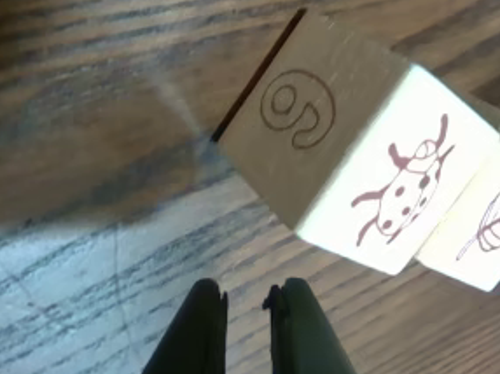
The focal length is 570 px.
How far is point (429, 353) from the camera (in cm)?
18.3
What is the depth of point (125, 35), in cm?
9.0
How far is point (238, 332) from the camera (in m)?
0.13
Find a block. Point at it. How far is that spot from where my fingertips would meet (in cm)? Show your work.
Where the fingertips would meet: at (237, 309), depth ≈ 9.5 cm
Block: at (355, 142), depth ≈ 8.2 cm
Forward = object depth - fingertip depth = 8.2 - 9.5 = -1.3 cm
Right of the fingertips ≈ 1.7 cm
Down from the fingertips ≈ -2.9 cm
Distance = sqrt(forward^2 + right^2 + down^2) = sqrt((-1.3)^2 + 1.7^2 + (-2.9)^2) = 3.6 cm
